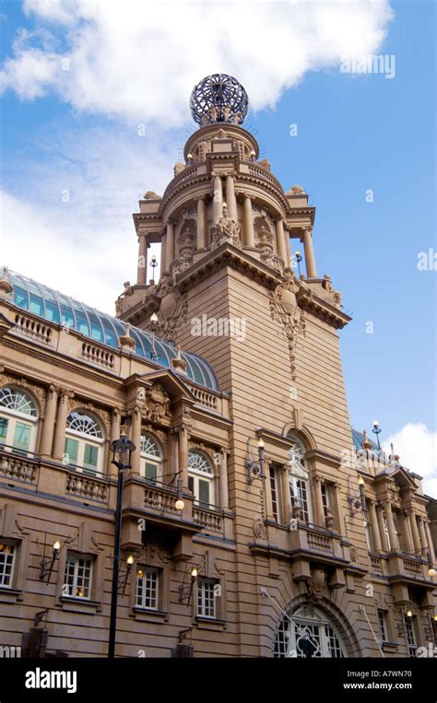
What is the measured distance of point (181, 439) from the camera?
30.3 m

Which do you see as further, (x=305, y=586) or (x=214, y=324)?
(x=214, y=324)

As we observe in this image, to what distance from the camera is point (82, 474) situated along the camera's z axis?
25844mm

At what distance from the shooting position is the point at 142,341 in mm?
34812

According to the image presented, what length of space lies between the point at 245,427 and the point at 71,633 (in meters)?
13.9

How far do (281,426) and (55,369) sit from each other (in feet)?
45.7

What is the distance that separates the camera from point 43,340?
27.5 metres

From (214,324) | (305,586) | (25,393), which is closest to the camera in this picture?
(25,393)

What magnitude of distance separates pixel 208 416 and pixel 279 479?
5.38m

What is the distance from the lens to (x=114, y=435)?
2806cm

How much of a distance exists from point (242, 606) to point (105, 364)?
12.2 m

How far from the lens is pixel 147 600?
26391 millimetres

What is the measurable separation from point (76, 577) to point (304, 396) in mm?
18532

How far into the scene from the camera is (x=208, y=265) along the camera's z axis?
39.3 metres

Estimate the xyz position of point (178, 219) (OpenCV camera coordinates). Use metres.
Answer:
(-3.01, -9.89, 49.69)

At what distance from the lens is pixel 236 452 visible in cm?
3247

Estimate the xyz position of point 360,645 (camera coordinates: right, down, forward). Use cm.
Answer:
(709, 1474, 3322)

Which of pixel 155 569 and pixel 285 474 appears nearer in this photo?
pixel 155 569

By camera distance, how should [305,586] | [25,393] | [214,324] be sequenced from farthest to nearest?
[214,324]
[305,586]
[25,393]

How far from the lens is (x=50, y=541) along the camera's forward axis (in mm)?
23766

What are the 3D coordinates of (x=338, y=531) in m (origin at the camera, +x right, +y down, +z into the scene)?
(6.51, 9.73, 35.88)

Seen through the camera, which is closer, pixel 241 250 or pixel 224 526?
pixel 224 526

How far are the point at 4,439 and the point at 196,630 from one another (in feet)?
36.0
